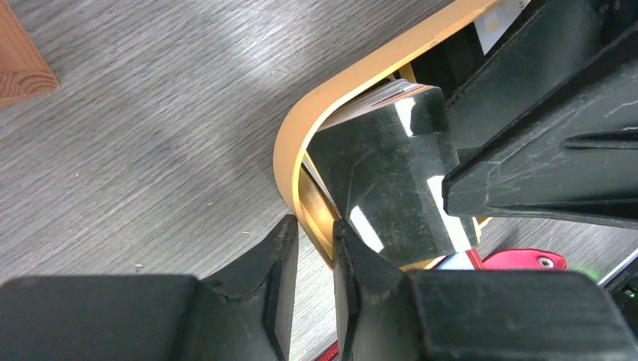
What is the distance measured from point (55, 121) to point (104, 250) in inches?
2.29

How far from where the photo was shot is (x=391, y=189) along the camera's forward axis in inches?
5.30

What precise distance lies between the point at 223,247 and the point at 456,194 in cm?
11.7

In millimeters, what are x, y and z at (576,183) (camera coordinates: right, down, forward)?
(72, 0, 89)

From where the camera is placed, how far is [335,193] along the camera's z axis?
0.447 feet

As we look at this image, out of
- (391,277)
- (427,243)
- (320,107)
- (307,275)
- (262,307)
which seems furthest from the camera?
(307,275)

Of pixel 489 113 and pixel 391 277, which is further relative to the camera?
pixel 489 113

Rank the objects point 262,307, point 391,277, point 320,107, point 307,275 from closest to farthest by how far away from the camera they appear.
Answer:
point 262,307
point 391,277
point 320,107
point 307,275

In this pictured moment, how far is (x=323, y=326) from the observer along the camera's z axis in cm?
21.1

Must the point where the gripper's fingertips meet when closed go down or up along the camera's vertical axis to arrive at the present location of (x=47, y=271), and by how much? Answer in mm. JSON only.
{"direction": "down", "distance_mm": 21}

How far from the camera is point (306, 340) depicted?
0.209 metres

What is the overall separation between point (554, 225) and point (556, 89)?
0.787 feet

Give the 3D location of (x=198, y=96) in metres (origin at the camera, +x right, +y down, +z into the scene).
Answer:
(-0.051, -0.037, 0.139)

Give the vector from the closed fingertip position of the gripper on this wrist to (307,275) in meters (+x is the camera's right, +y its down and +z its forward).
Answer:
(-0.004, 0.037, 0.043)

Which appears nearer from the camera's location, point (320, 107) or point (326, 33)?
point (320, 107)

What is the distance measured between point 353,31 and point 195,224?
0.120m

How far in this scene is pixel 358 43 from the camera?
15.7 centimetres

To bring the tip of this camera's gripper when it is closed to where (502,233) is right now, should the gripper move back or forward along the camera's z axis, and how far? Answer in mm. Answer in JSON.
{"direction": "forward", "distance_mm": 100}

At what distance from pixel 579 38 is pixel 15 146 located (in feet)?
0.696

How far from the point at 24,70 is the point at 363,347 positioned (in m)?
0.123

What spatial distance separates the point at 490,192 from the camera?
0.310 feet

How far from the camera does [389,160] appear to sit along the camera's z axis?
0.130 meters

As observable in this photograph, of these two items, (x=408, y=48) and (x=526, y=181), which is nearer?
(x=526, y=181)

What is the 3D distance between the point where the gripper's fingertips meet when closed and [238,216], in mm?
40

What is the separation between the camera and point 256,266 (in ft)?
0.280

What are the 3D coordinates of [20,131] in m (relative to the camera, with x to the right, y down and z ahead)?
(-0.111, -0.019, 0.120)

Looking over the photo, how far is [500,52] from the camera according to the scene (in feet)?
0.401
